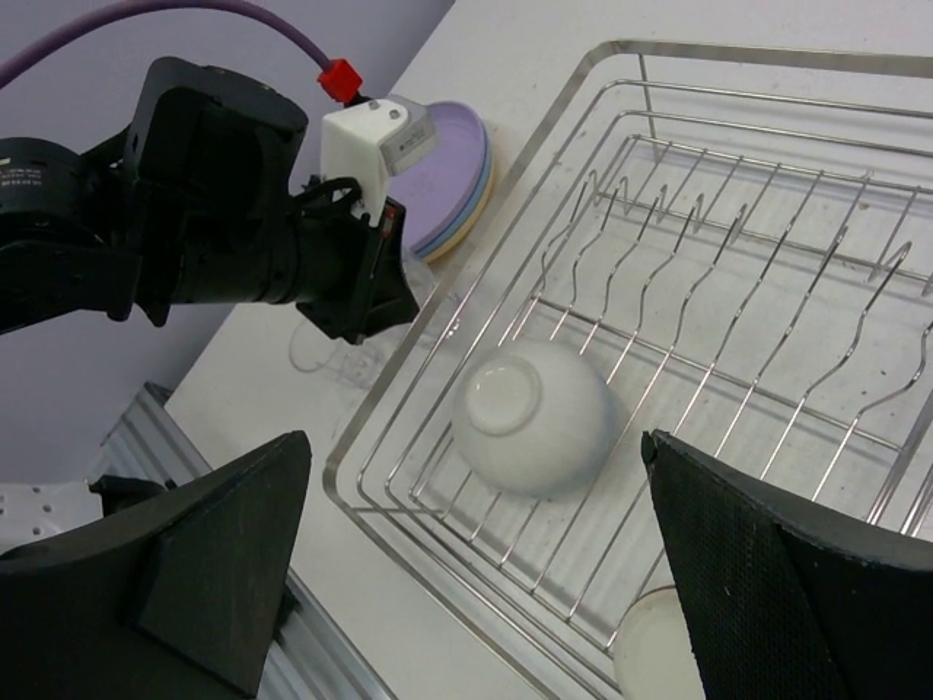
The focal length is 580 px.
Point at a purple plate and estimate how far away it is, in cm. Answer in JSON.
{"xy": [435, 188], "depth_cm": 58.7}
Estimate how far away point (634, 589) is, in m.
0.381
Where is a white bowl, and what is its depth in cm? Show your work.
Location: (535, 426)
Edge pixels: (482, 359), (585, 480)
Apparent size = √((585 − 482)² + (480 − 359)²) = 159 px
True size ≈ 10.8 cm
Depth = focal length × true size ÷ apparent size = 580 × 10.8 ÷ 159 = 39.4 cm
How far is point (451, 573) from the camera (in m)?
0.409
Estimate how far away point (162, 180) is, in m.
0.261
